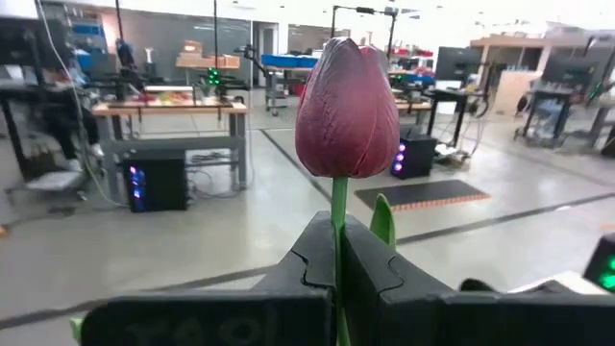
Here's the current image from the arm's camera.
Query: How wide is the dark red tulip seen at (x=347, y=134) from the gripper's point of view? I need it in m. Number only.
Result: 0.030
Query: At what distance from the camera does the dark red tulip seen at (x=347, y=134) appear? I need it in m. Number only.
Result: 0.091
